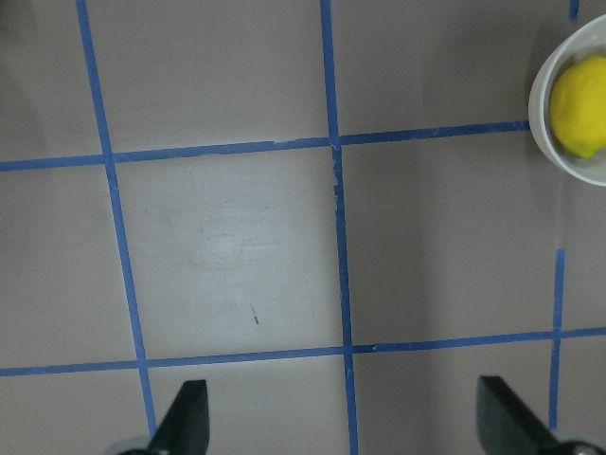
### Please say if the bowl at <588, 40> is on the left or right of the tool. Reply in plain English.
The side of the gripper that the bowl is on is the right.

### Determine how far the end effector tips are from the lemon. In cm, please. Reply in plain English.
The Euclidean distance from the gripper fingertips to the lemon is 37.1 cm.

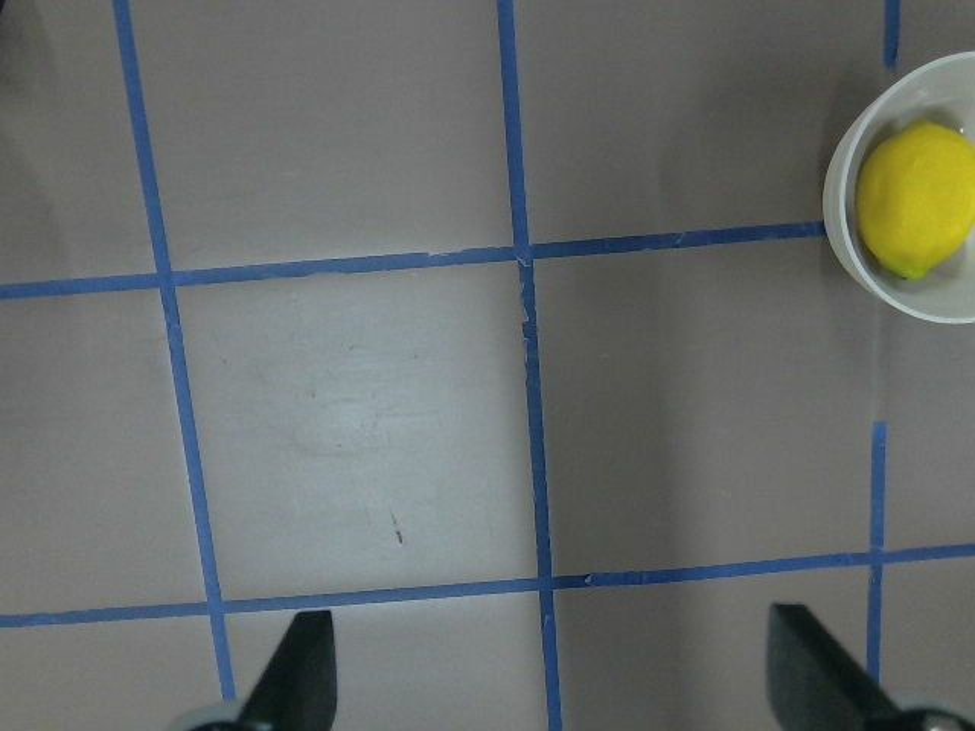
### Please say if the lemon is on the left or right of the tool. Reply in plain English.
The side of the gripper that the lemon is on is the right.

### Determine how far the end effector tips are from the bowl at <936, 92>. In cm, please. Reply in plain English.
The Euclidean distance from the gripper fingertips to the bowl is 42.0 cm.

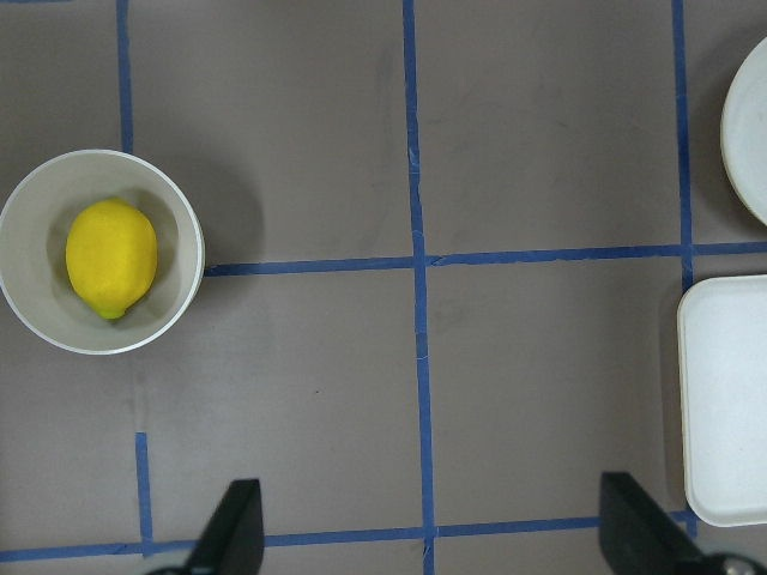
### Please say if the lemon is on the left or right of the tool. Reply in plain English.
The side of the gripper that the lemon is on is the left.

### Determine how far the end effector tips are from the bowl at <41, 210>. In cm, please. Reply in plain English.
The Euclidean distance from the gripper fingertips to the bowl at <41, 210> is 40.3 cm.

